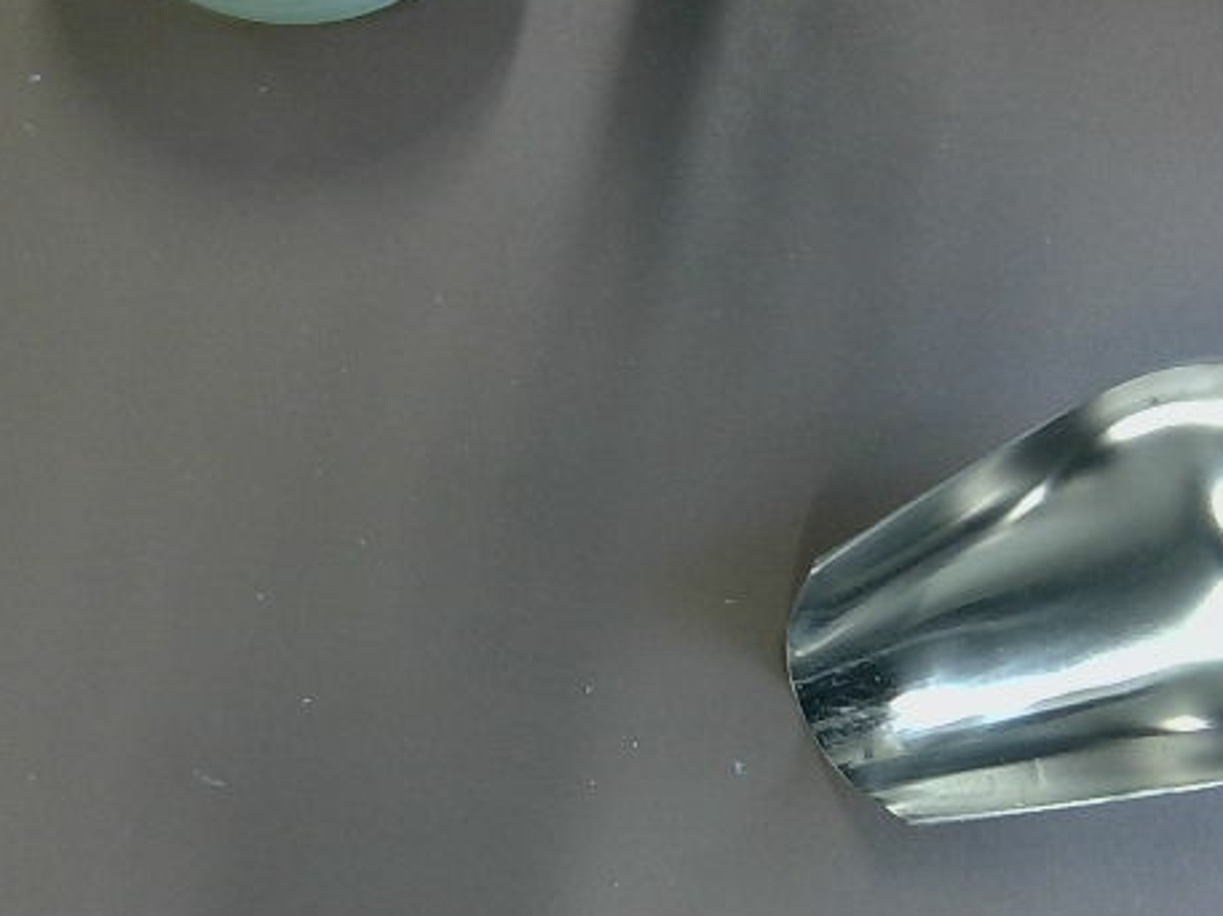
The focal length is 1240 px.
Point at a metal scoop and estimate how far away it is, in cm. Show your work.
Pixel: (1168, 593)
Edges: (1087, 404), (1144, 794)
Size in the image = sqrt((1144 - 1087)^2 + (794 - 404)^2) = 394 px
Actual size: about 9.5 cm
Distance from the camera = focal length * actual size / size in the image = 1240 * 9.5 / 394 = 29.9 cm
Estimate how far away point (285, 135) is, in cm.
34.0
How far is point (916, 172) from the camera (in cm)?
33.5
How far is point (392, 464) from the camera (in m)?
0.33
